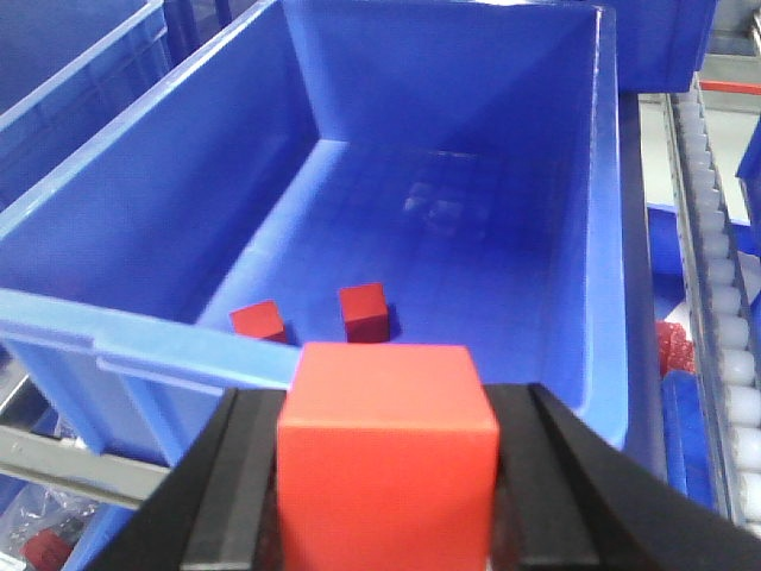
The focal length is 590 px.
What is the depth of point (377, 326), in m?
0.47
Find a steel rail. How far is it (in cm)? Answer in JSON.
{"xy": [71, 470], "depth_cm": 41.8}
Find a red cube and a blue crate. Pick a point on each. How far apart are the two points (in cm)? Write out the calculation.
Red cube: pixel (387, 457), depth ≈ 8.5 cm
Blue crate: pixel (476, 132), depth ≈ 67.1 cm
Gap across the image ≈ 21.0 cm
Depth gap = 67.1 - 8.5 = 58.6 cm
Total distance = √(gap across the image² + depth gap²) = √(21.0² + 58.6²) = 62.2 cm
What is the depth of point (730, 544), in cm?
6.2
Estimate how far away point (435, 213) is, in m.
0.61
